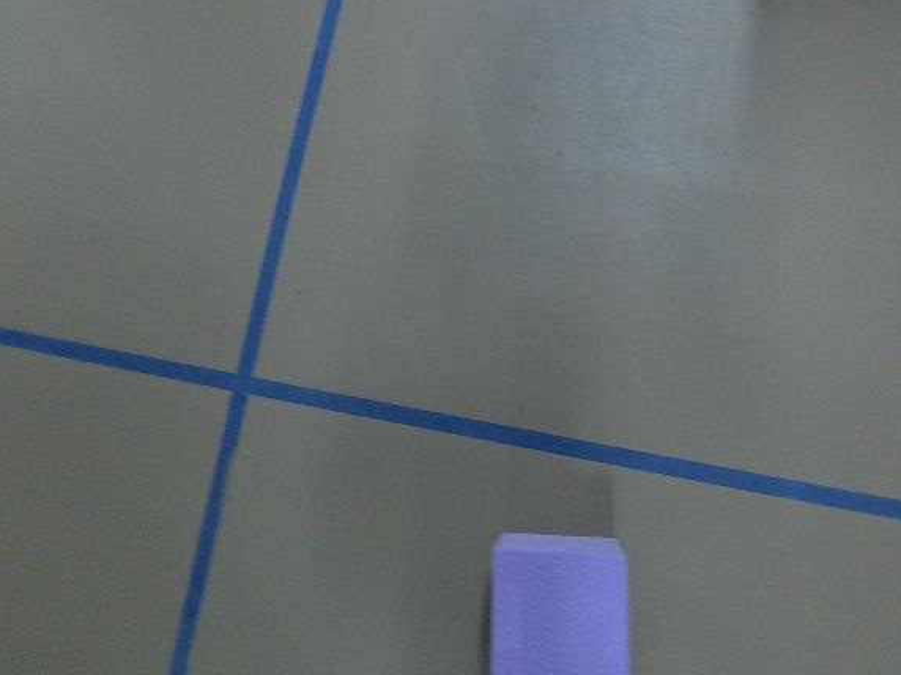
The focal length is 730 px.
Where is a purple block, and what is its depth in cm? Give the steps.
Position in the image: (559, 587)
Endpoints: (492, 604), (627, 604)
Apparent size = 627 - 492 = 135 px
Real size ≈ 6.2 cm
Distance from the camera = focal length × real size / apparent size = 730 × 6.2 / 135 = 33.5 cm
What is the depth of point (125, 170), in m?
0.445
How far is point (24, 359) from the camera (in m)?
0.428
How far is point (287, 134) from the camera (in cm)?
44.6
